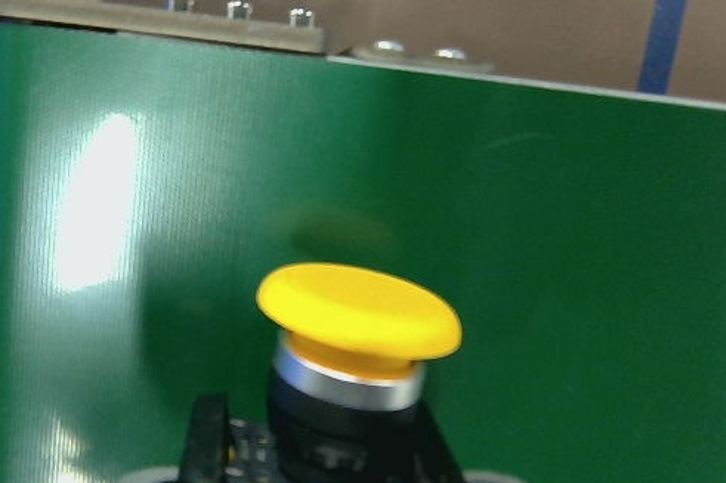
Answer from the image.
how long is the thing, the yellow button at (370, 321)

About 1.8 inches.

